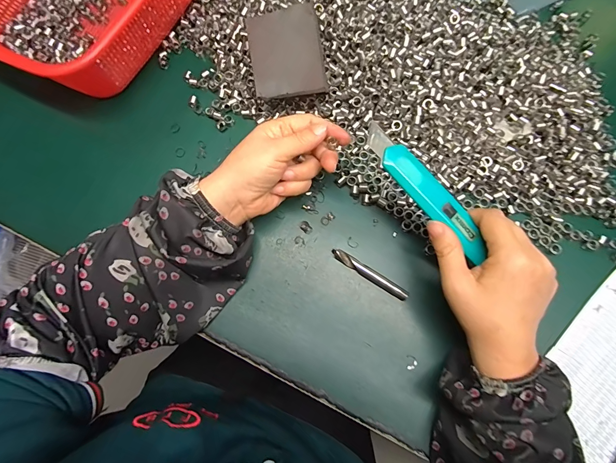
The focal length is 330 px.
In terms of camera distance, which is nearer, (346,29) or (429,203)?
(429,203)

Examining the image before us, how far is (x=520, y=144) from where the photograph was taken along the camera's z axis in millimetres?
331

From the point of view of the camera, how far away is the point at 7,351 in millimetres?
232

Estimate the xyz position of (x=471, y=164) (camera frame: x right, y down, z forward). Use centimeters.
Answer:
(16.4, -6.7, 32.3)

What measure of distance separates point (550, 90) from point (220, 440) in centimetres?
44.2

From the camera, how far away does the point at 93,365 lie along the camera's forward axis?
276 millimetres

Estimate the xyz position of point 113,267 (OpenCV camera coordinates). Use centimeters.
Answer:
(-15.2, 2.8, 26.5)

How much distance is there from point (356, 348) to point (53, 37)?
474 mm

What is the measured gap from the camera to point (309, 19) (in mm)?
303

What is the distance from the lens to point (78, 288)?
26.4 centimetres

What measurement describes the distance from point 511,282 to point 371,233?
0.134m

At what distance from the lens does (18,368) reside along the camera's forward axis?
23.3 cm

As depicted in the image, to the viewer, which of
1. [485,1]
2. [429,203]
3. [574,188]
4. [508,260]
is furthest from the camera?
[485,1]

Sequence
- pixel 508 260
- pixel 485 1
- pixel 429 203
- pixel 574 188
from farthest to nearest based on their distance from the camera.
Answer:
1. pixel 485 1
2. pixel 574 188
3. pixel 429 203
4. pixel 508 260

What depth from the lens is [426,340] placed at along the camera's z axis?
29.9cm

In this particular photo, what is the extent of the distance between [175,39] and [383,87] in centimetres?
25.0

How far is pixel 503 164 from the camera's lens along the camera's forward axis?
32.2 cm

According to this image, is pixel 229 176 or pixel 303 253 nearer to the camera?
pixel 229 176

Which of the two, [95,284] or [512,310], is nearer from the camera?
[512,310]

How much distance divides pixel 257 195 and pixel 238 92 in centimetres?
15.1

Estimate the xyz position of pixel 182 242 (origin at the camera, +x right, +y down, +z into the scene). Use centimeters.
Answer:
(-9.7, 0.8, 26.1)

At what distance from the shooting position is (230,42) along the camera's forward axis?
0.362m

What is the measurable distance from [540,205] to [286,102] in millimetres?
282
